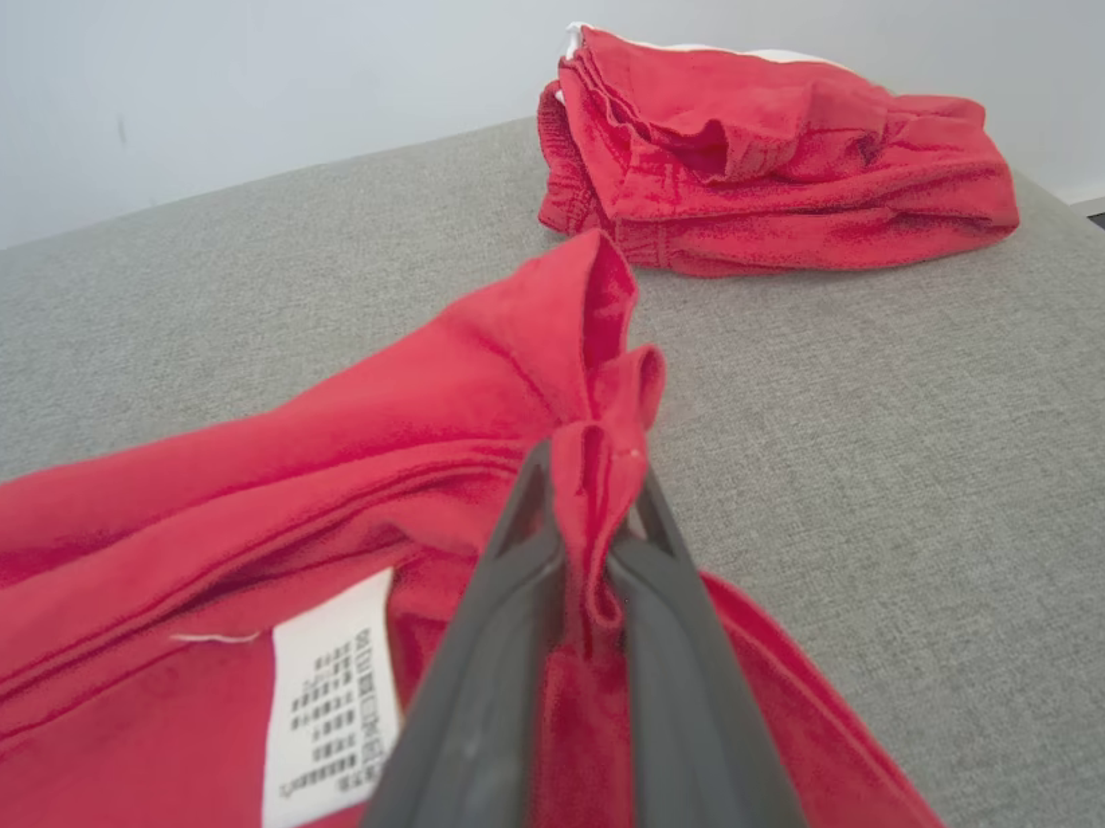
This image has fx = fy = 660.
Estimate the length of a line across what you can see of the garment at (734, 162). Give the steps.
Real span ≈ 18.4 cm
Edge pixels: (540, 137), (1014, 199)
Apparent span = √((1014 - 540)² + (199 - 137)²) = 478 px
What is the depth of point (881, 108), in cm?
22.0
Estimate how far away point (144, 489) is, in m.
0.162
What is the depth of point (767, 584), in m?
0.162
